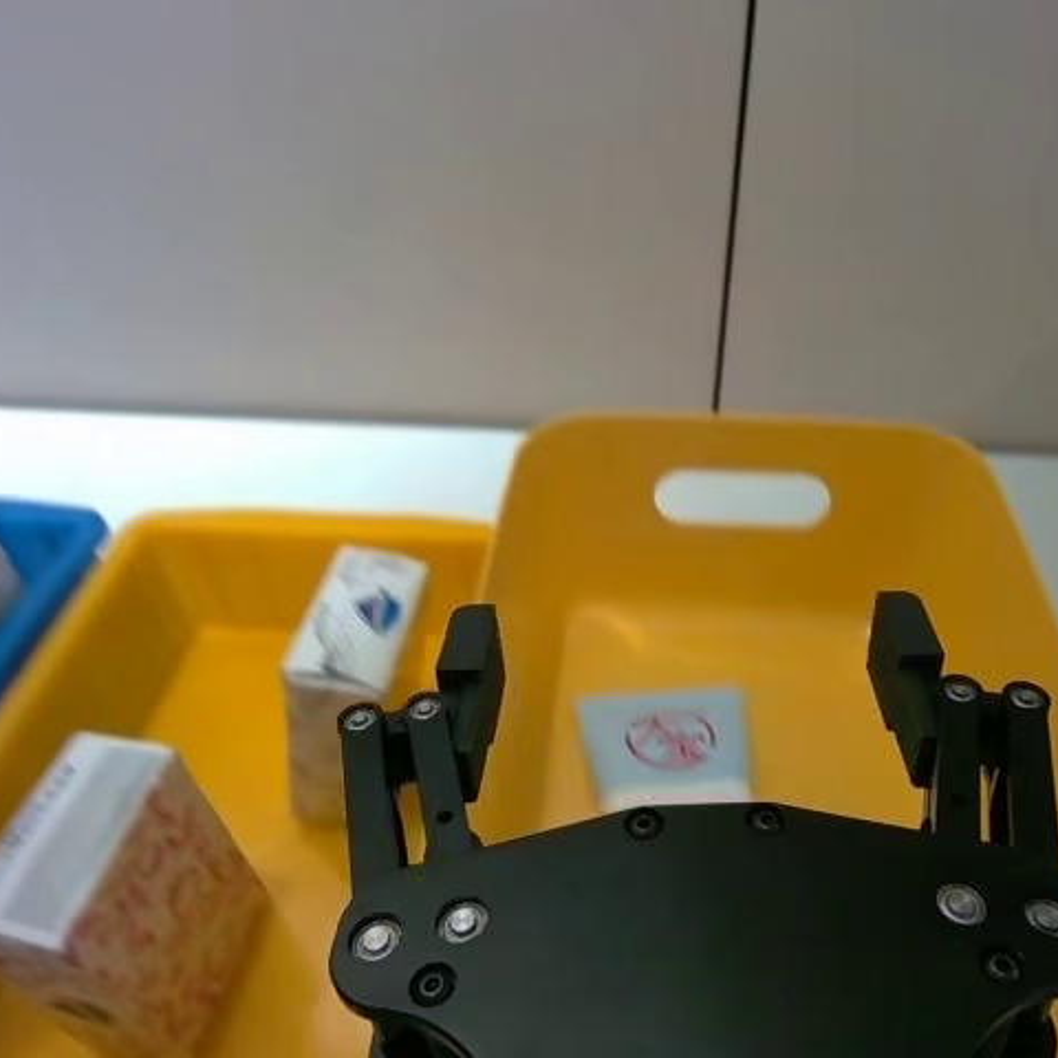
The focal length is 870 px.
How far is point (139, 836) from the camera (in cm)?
25.2
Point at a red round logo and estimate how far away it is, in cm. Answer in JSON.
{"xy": [662, 739], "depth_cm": 38.2}
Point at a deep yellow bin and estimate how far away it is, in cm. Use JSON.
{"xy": [166, 649], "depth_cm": 41.0}
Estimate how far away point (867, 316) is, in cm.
49.0
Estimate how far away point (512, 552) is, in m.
0.35
